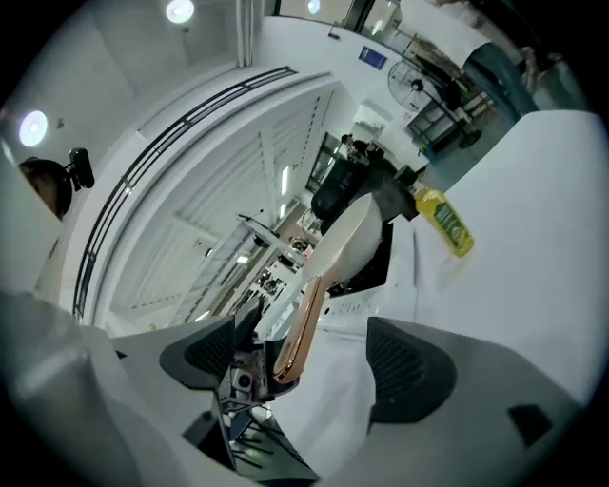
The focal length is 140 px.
(1) Depth reading at the spot at (394, 256), in millimeters? Answer in a sentence.
Solution: The spot at (394, 256) appears at a camera distance of 285 mm.
(2) Relative to the spot at (381, 199), how far back does the spot at (225, 226) sit, in millimeters? Answer in a sentence.
Solution: Depth-wise, the spot at (225, 226) exceeds the spot at (381, 199) by 2561 mm.
(3) The spot at (411, 203) or the spot at (201, 218): which one is farther away from the camera? Answer in a sentence.
Solution: As for the spot at (411, 203) and the spot at (201, 218), the farther away is the spot at (201, 218).
(4) Estimate the camera's range to the spot at (250, 152). Use millimeters. Answer in a sentence.
Solution: Looking through the camera, the spot at (250, 152) is about 2221 mm away.
(5) Kindly provide the distance between the spot at (381, 199) and the spot at (394, 256). Use millimeters. Answer in a sentence.
Solution: In the real scene, the spot at (381, 199) and the spot at (394, 256) are separated by 322 mm, point to point.
